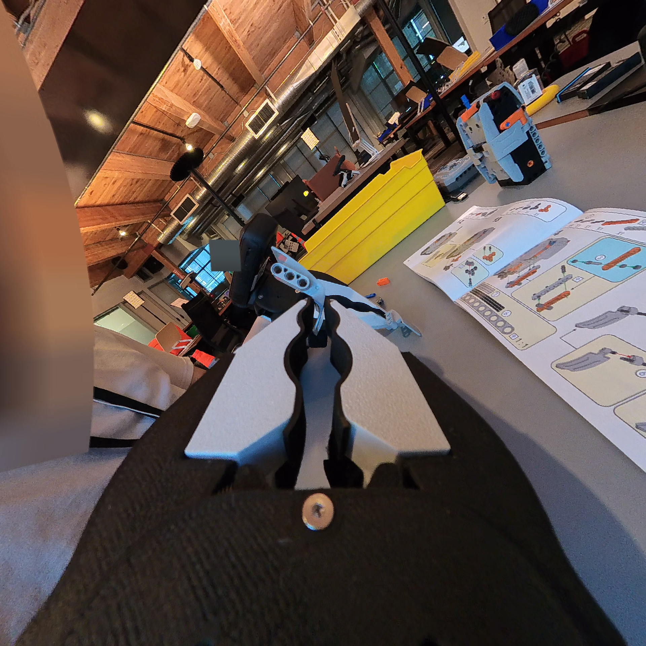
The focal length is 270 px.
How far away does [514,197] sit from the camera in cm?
33.4

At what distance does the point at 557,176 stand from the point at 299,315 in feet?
1.201

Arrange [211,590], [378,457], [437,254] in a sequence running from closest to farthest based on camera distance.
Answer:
[211,590]
[378,457]
[437,254]

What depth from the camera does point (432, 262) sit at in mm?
348

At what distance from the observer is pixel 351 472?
7.87 inches

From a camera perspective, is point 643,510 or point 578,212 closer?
point 643,510

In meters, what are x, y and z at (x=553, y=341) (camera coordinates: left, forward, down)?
(-0.144, 0.169, 0.011)

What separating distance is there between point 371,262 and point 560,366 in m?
0.398

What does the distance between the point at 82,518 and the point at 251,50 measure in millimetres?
6960

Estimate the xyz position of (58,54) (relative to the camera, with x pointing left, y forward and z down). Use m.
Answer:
(2.124, 2.176, -2.159)

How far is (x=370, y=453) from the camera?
6.8 centimetres

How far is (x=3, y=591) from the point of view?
19.5 centimetres

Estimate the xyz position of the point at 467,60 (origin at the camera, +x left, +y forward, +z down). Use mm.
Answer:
(-1390, 2613, -2532)

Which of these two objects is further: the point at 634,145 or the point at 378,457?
the point at 634,145

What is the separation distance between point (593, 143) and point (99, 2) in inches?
135.55

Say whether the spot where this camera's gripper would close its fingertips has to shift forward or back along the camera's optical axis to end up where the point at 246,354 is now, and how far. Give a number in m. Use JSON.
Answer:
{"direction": "back", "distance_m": 0.059}

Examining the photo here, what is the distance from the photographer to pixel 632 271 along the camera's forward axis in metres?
0.164

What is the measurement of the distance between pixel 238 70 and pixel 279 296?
21.747ft

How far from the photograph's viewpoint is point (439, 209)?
1.604 feet

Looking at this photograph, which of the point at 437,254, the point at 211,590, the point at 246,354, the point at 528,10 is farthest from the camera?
the point at 528,10

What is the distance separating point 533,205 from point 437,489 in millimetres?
310

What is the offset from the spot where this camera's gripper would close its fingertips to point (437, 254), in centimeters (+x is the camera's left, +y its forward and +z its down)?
(-15.3, 20.5, -7.7)

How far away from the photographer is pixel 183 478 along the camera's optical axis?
2.33 inches

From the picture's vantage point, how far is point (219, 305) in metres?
3.592

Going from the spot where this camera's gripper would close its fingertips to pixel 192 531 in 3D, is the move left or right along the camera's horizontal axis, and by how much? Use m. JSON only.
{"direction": "left", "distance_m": 0.021}

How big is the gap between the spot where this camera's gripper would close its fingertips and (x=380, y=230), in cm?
39.3
